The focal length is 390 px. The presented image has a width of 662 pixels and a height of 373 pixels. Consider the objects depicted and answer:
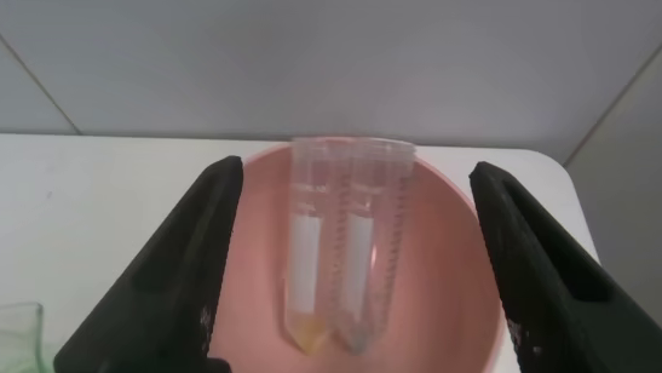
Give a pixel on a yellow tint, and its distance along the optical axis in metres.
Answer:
(310, 333), 0.220 metres

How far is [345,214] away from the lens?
234 mm

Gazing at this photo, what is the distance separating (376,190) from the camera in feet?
0.739

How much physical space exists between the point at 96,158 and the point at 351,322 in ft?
0.760

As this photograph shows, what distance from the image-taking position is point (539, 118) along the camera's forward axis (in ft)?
0.910

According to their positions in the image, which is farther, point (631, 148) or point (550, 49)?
point (631, 148)

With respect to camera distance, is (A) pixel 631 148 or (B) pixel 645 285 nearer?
(A) pixel 631 148

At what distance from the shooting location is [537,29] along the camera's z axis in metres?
0.222

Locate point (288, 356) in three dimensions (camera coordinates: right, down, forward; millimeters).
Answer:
(-23, 92, 211)

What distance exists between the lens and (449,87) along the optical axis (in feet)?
0.852

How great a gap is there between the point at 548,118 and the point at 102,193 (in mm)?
324

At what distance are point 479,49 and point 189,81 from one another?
187 millimetres

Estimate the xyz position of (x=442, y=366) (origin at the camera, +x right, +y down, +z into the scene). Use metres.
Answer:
(0.053, 0.086, 0.188)

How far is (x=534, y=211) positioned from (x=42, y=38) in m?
0.290

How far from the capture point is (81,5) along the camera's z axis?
0.222 m

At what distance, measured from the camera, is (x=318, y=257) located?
0.238 m

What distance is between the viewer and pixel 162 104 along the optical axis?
0.934 ft

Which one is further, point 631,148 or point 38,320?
point 631,148
